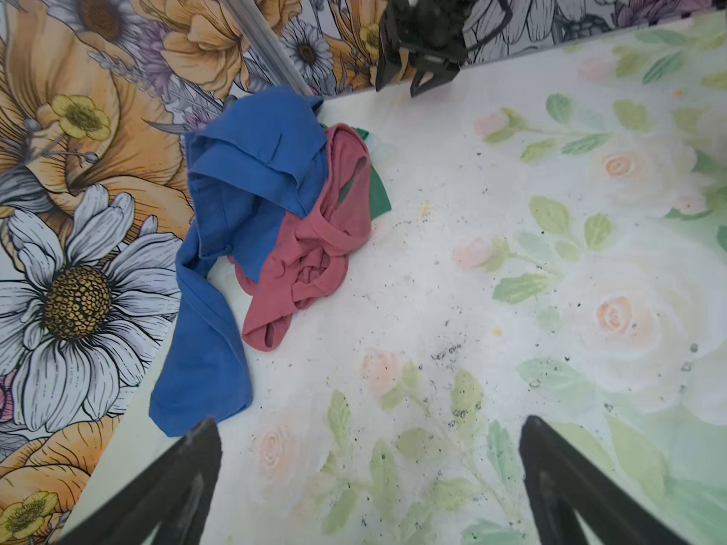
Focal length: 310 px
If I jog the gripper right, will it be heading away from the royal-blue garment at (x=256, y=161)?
Yes
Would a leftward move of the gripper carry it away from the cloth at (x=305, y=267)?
No
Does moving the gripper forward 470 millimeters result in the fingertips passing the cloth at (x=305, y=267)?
Yes
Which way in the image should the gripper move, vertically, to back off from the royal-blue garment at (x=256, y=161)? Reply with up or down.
Down
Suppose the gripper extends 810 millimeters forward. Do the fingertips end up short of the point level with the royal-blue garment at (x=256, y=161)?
No
